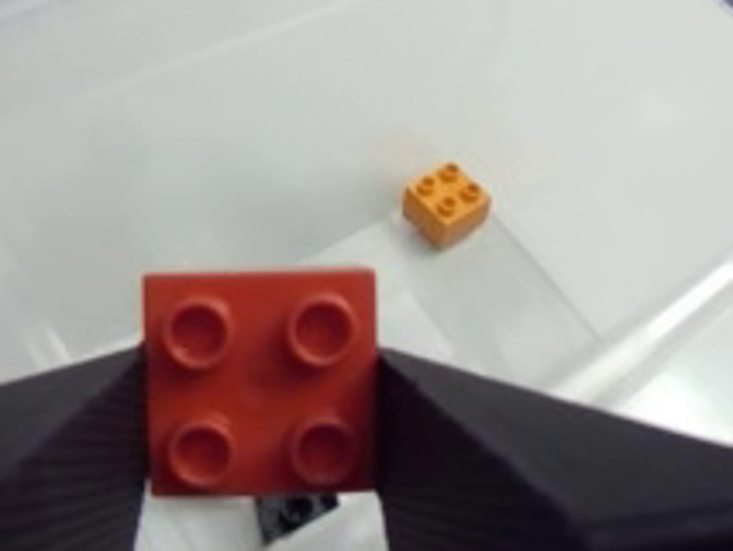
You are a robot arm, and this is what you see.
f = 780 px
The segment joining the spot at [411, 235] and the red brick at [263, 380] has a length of 297 mm.
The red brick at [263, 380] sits 102 mm from the camera.
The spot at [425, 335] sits 364 mm from the camera.
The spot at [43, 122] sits 239 mm from the camera.
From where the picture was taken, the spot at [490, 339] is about 366 mm away.
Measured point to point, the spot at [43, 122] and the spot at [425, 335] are 199 mm apart.
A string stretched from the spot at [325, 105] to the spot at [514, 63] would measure 100 mm.
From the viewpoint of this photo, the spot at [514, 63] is 353 mm away.
